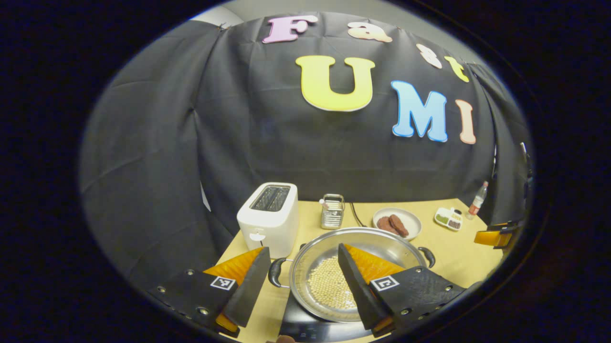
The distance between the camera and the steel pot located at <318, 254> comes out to 12 inches.
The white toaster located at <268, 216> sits 13 inches from the camera.
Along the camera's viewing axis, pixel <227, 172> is 29 inches out.
